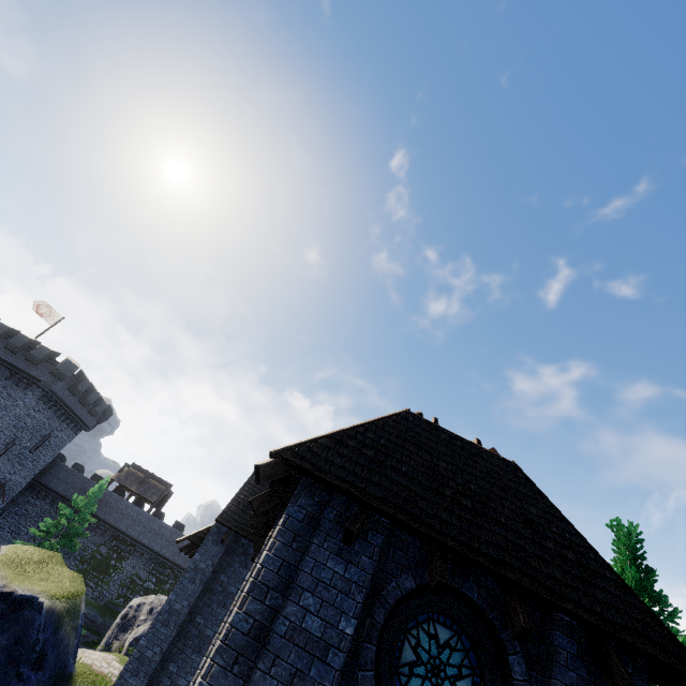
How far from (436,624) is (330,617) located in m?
1.87

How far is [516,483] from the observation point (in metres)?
7.68

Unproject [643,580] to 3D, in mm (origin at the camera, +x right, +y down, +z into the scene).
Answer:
(7499, 5921, 8555)

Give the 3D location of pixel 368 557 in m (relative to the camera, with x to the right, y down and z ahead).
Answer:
(0.38, 3.23, 5.15)

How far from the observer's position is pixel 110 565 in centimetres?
3609

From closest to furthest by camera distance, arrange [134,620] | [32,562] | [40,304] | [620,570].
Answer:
[32,562]
[620,570]
[134,620]
[40,304]

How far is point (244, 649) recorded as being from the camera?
444 cm

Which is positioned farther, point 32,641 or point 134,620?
point 134,620

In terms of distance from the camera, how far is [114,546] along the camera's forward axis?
37.1 m

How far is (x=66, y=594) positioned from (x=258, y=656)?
2.75 metres

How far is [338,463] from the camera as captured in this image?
5.90 metres

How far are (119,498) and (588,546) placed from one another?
46790mm

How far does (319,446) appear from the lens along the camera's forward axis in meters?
6.12

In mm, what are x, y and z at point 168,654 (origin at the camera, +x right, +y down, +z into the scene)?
(-6479, 11582, 12758)

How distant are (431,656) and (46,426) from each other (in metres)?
42.7

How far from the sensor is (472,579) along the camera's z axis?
552 cm

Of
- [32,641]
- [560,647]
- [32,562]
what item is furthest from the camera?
[32,562]

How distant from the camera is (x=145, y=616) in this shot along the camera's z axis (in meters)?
18.8

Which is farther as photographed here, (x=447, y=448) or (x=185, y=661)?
(x=185, y=661)

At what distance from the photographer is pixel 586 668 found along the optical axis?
486cm

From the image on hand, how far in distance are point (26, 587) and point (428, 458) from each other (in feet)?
21.4

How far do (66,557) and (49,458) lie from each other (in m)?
10.5

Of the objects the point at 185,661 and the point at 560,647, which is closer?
the point at 560,647
